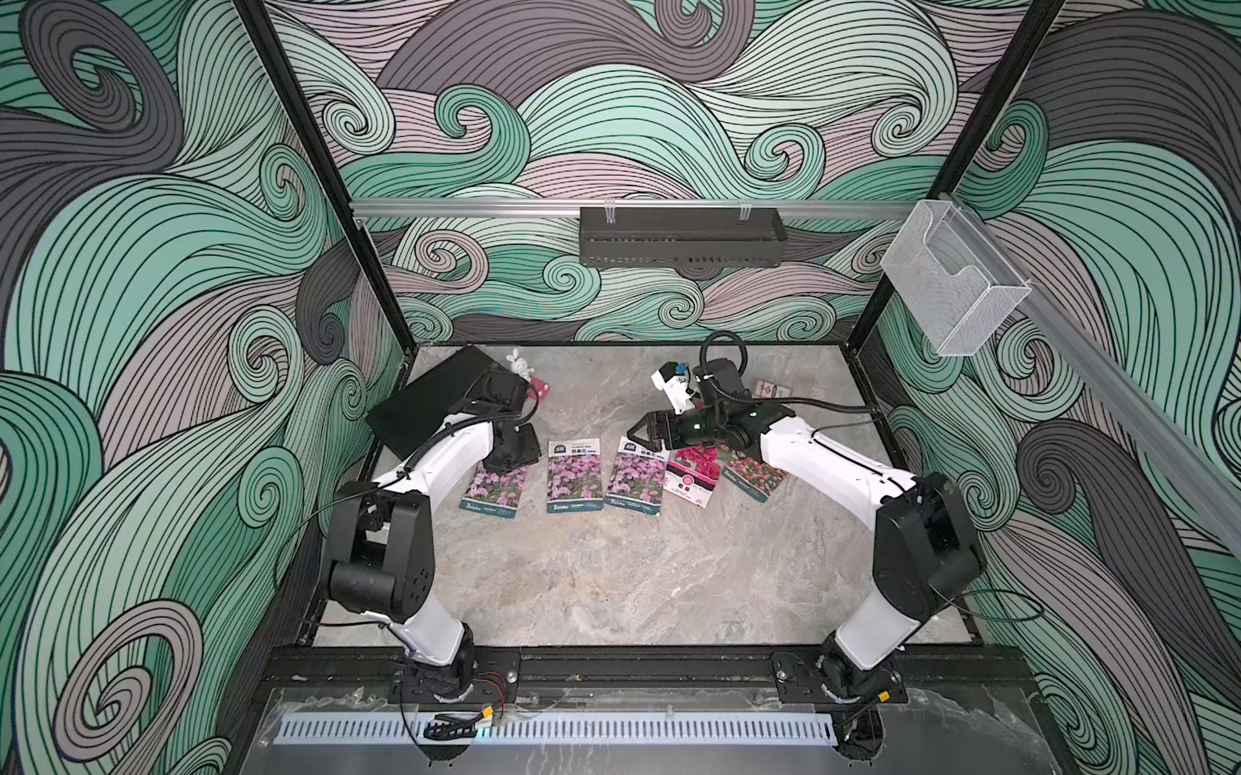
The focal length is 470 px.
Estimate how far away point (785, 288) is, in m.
1.153
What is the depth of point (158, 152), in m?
0.585
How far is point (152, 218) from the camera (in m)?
0.576
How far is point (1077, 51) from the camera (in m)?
0.691
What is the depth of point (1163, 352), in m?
0.583
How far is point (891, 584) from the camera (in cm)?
49.0
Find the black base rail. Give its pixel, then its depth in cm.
(287, 676), 75.5 cm
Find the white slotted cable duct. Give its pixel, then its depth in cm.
(341, 730), 71.1 cm
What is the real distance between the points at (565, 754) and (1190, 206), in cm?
106.6
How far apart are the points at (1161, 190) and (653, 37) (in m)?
0.713
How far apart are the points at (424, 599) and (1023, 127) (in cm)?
111.9
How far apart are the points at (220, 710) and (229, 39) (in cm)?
98.0
